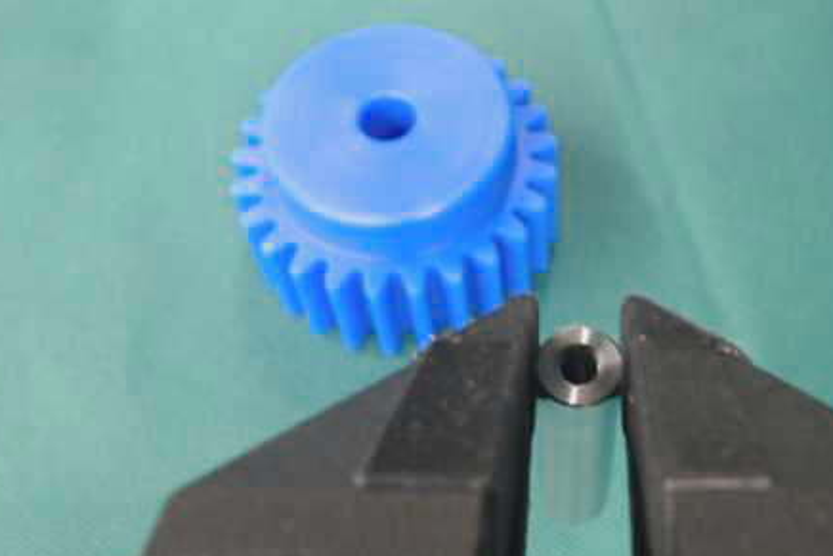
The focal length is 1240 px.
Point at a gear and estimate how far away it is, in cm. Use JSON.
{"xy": [394, 180], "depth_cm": 27.9}
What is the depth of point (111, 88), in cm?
34.9
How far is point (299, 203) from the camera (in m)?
0.278
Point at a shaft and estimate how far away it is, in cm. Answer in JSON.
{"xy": [585, 365], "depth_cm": 15.0}
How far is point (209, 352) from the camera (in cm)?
30.6
